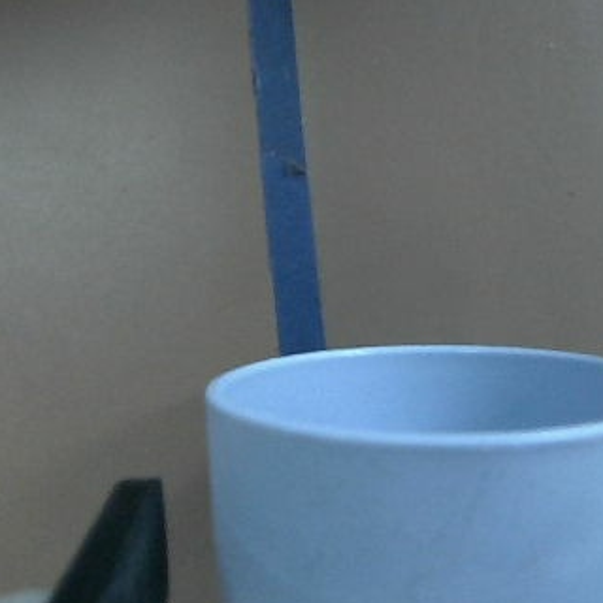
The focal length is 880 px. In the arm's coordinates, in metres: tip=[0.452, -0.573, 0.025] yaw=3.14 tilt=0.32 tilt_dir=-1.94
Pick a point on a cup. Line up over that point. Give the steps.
Cup: pixel (445, 477)
Where the gripper would land: (425, 495)
Offset right in the image ≈ -0.001 m
Offset up in the image ≈ 0.006 m
Image right, in the arm's axes = (cos(yaw), sin(yaw)) = (cos(3.14), sin(3.14)) = (-1.000, 0.002)
Image up, in the arm's axes = (-sin(yaw), cos(yaw)) = (-0.002, -1.000)
Move = offset right × image right + offset up × image up = -0.001 × (-1.000, 0.002) + 0.006 × (-0.002, -1.000) = (0.001, -0.006) m
Target = tip + move = (0.452, -0.573) + (0.001, -0.006) = (0.453, -0.579) m
Length of the move = √(0.001² + (-0.006)²) = 0.006 m
Lined up before moving (within 0.02 m)? 0.006 < 0.02, so yes
